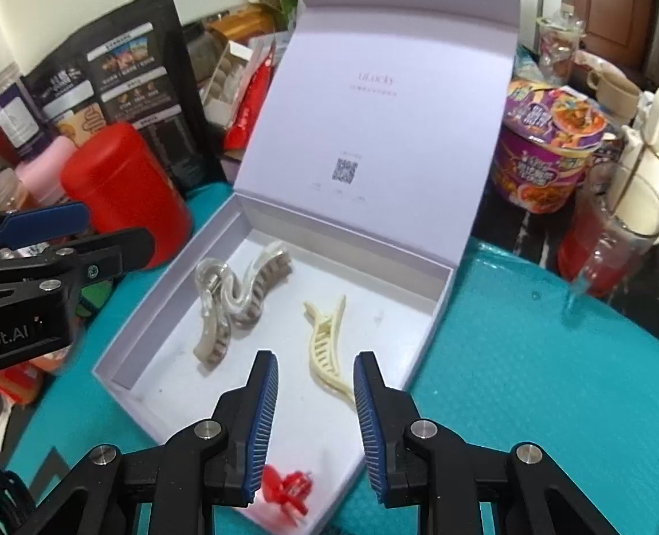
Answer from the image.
What's the distance to the spot at (x=443, y=164) from the camera position? Tell me briefly.
Somewhere near 10.0 inches.
How do the cream clip at pixel (x=326, y=350) and the red clip at pixel (x=286, y=494) compare, which is closer to the camera? Answer in a sentence.
That would be the red clip.
From the grey clip at pixel (x=237, y=302), how far is the cream clip at pixel (x=326, y=350)? Tell me briefly.
Somewhere around 3.4 inches.
For this image, determine the depth of the grey clip at pixel (x=237, y=302). Tell me briefly.
Close to 11.5 inches.
I'd like to know the distance between the spot at (x=443, y=164) and the red clip at pixel (x=286, y=494). Tell me briefly.
~10.4 inches
Estimate the camera's range to the spot at (x=130, y=54). Answer in a sentence.
The spot at (x=130, y=54) sits about 11.3 inches away.
From where this photo was taken, how far away is the spot at (x=439, y=213)? Tell me briefly.
About 10.1 inches.
